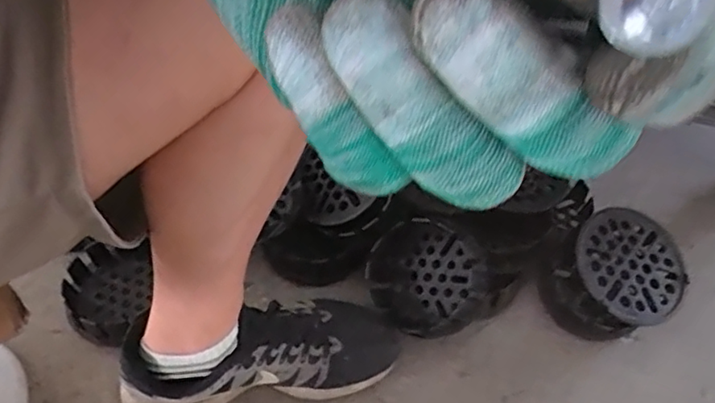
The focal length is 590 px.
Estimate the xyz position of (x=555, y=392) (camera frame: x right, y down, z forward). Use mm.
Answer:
(208, 200, 623)

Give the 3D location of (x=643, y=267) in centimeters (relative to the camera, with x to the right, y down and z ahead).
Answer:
(31.4, 7.3, 65.2)

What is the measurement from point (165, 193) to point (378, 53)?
332 millimetres

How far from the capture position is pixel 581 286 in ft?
2.152

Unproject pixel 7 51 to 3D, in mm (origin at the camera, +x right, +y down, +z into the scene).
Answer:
(-189, -81, 321)

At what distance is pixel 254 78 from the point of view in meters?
0.333

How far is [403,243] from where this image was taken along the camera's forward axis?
0.669 m

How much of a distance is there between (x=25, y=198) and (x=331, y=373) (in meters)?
0.360

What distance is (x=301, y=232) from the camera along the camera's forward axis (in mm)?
718

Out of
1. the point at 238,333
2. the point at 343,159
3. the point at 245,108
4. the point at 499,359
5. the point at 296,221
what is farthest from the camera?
the point at 296,221

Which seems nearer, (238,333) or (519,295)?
(238,333)

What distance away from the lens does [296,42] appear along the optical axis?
0.432ft

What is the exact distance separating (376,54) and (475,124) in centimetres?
2.5

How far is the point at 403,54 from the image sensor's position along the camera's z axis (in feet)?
0.380

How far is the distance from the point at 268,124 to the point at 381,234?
1.064 feet

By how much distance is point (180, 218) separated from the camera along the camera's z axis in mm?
430

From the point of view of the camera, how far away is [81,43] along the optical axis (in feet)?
1.122

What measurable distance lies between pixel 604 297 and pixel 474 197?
1.857 ft

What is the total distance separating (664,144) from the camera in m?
0.708

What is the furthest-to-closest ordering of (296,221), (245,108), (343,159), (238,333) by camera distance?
1. (296,221)
2. (238,333)
3. (245,108)
4. (343,159)

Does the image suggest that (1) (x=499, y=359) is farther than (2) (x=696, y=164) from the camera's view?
No

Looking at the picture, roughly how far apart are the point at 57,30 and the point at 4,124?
0.213ft
